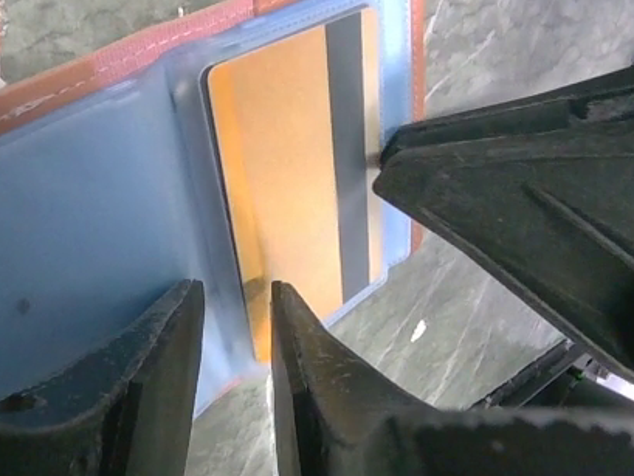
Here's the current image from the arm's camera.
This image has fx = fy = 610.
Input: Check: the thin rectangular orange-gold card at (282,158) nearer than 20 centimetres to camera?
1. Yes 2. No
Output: 1
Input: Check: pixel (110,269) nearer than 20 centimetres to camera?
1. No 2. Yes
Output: 2
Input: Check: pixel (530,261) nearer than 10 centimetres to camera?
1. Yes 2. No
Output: 2
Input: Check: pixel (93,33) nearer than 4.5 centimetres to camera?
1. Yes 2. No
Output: 2
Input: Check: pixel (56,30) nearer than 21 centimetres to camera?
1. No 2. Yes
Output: 2
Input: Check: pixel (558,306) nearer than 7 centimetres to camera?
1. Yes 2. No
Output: 2
